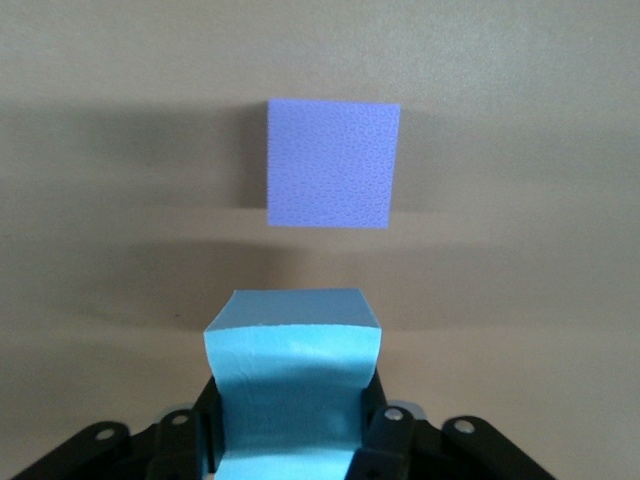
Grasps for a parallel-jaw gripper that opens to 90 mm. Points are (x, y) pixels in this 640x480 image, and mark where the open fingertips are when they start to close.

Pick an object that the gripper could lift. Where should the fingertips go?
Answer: [[251, 156], [402, 159]]

